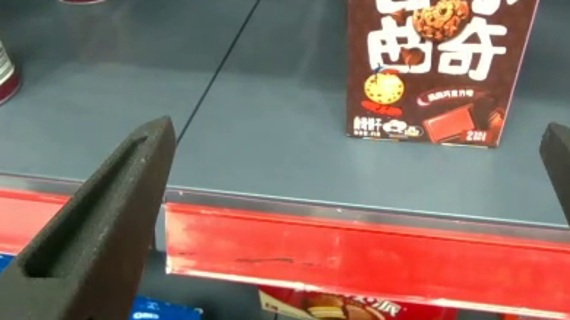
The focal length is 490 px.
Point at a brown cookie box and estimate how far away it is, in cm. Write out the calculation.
Location: (456, 10)
Opposite edges: (349, 12), (533, 16)
Size in the image = √((533 − 349)² + (16 − 12)²) = 184 px
Physical size ≈ 8.3 cm
Distance from the camera = focal length × physical size ÷ size in the image = 490 × 8.3 ÷ 184 = 22.1 cm
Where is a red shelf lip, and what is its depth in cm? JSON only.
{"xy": [449, 257], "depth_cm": 23.2}
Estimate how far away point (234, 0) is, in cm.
41.8
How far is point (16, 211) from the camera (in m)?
0.261
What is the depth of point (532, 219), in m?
0.233
